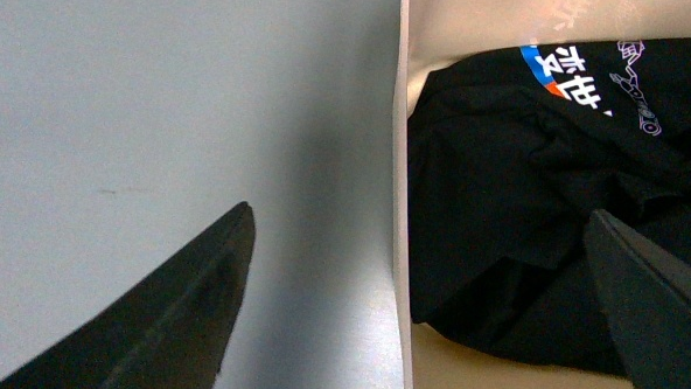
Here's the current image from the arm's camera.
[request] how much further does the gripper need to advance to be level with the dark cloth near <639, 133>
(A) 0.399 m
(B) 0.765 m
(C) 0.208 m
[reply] C
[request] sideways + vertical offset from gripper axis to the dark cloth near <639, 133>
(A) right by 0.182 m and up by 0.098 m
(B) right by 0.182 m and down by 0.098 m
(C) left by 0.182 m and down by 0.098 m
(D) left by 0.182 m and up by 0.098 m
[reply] B
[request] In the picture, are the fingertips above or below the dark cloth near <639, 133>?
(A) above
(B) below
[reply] B
